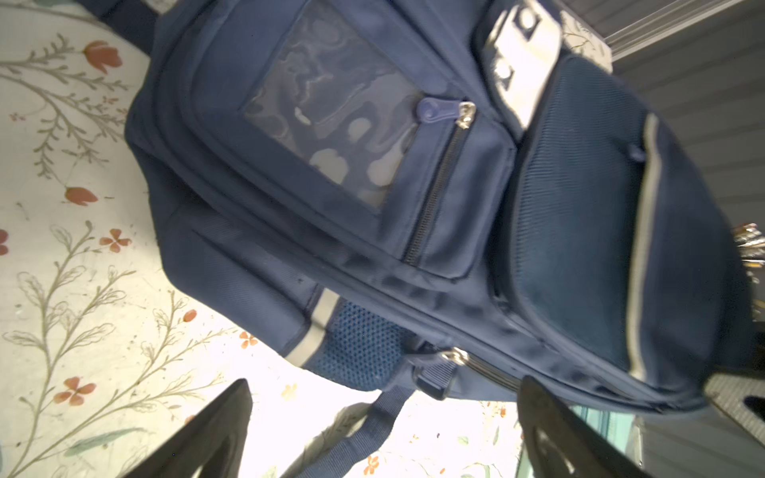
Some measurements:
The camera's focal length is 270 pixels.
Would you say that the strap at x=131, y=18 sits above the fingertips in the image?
Yes.

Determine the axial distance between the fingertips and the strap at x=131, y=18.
Approximately 13.3 centimeters.

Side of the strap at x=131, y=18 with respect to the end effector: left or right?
Left.

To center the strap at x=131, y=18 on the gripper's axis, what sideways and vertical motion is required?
14.4 centimeters to the left and 12.5 centimeters up.

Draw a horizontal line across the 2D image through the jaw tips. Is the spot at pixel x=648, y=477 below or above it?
Below.

